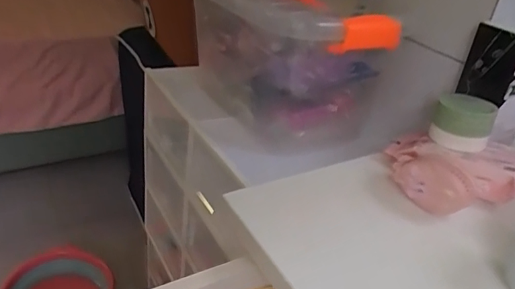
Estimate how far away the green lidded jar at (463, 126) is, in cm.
53.4
